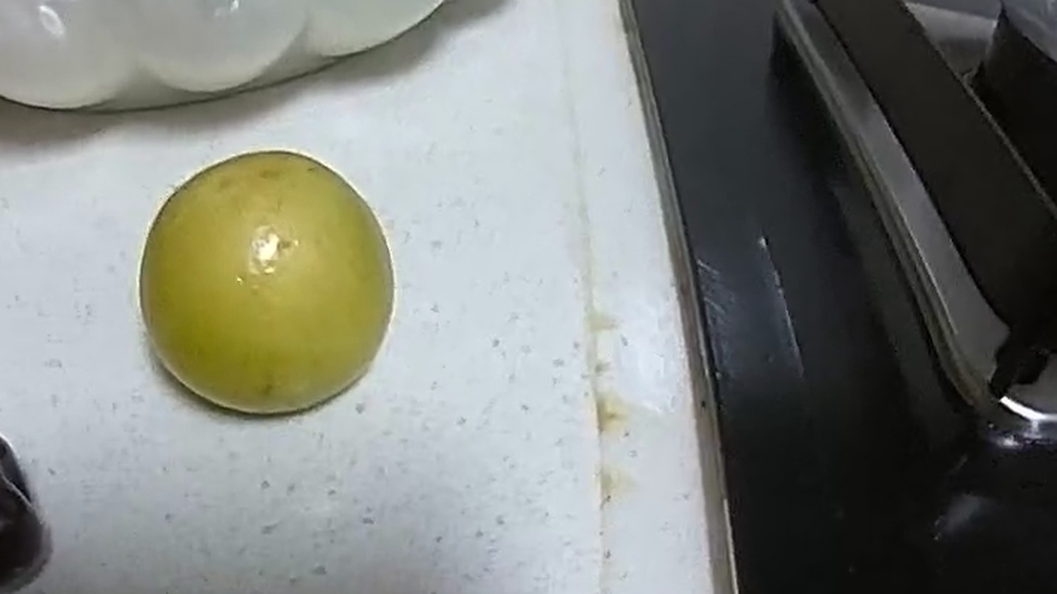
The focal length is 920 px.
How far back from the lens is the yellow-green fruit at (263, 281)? 151 mm.
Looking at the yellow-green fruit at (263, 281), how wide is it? 46 mm.
